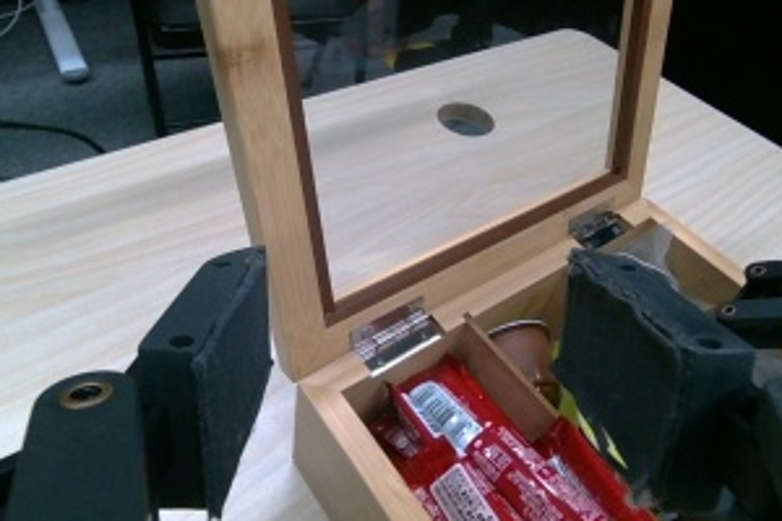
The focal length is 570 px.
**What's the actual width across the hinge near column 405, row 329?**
Approx. 0.7 in.

